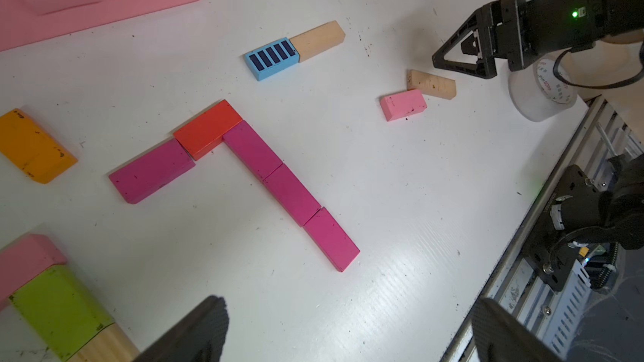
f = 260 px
What would the red block at (208, 129) measure tip to tip? Maybe 5.8 cm.
Depth estimate for the magenta block at (153, 170), please. Somewhere near 23.2 cm.
I want to know how far the red block at (208, 129) is from the camera. Looks like 25.5 cm.
